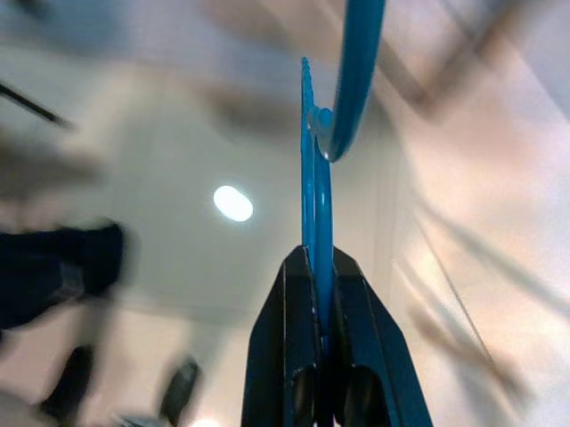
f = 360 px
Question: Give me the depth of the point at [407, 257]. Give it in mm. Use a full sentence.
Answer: The distance between the lens and the point at [407, 257] is 823 millimeters.

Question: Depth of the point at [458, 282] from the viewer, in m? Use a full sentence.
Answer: The camera is separated from the point at [458, 282] by 0.829 meters.

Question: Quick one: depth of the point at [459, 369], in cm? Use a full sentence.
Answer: The point at [459, 369] has a depth from the camera of 78.7 centimeters.

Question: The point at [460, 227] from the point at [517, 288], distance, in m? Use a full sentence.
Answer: The estimated distance from the point at [517, 288] to the point at [460, 227] is 0.202 meters.

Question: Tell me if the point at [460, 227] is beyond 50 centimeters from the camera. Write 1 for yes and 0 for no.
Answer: 1

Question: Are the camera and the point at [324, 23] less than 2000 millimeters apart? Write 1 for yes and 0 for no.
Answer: 1

